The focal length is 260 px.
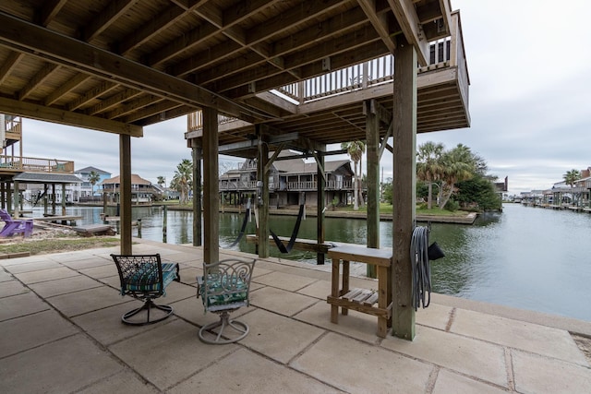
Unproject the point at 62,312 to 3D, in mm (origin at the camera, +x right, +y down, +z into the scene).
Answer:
(-2463, 1219, 2777)

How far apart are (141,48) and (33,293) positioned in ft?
10.8

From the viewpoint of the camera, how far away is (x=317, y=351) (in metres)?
2.08

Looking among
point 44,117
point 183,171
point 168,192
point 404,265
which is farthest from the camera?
point 168,192

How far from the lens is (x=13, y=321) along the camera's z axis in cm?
258

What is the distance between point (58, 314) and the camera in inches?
108

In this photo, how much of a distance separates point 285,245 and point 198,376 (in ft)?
15.2

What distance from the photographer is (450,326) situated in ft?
8.17

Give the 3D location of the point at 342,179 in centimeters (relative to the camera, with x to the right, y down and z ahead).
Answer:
(500, -188, 2820)

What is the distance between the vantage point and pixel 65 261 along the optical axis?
5.04 metres

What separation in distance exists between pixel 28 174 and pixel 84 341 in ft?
51.7

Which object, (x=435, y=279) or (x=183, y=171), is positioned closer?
(x=435, y=279)

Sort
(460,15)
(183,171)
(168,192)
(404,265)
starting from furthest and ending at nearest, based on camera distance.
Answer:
1. (168,192)
2. (183,171)
3. (460,15)
4. (404,265)

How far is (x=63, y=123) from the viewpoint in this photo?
4383mm

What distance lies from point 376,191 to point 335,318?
2.34 metres

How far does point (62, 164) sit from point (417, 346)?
1954cm

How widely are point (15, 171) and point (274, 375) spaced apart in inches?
663

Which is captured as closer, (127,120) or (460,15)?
(460,15)

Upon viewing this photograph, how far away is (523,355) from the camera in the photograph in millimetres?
2008

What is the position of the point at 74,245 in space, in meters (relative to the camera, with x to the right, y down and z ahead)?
(-5.56, 1.23, 6.61)

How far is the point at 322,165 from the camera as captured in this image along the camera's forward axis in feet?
21.6

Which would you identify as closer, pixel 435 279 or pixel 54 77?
pixel 54 77

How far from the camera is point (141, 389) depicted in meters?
1.63
